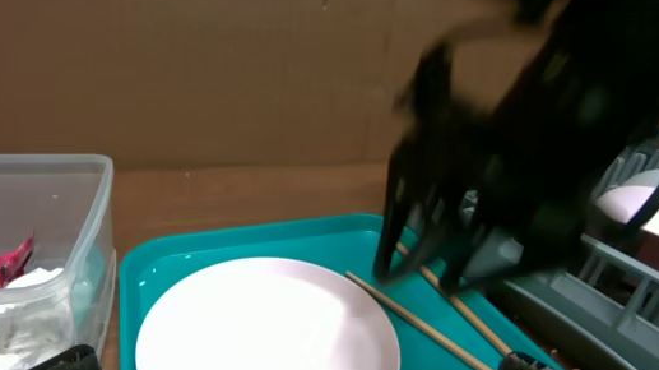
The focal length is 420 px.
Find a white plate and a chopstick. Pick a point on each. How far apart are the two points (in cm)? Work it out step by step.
White plate: at (269, 359), depth ≈ 30.5 cm
Chopstick: at (399, 310), depth ≈ 36.2 cm
Offset in the image plane ≈ 11.2 cm
Depth offset = 36.2 - 30.5 = 5.7 cm
Total distance = √(offset in the image plane² + depth offset²) = √(11.2² + 5.7²) = 12.6 cm
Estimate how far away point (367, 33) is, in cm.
57.2
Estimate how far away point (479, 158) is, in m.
0.182
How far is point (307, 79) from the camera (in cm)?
58.2
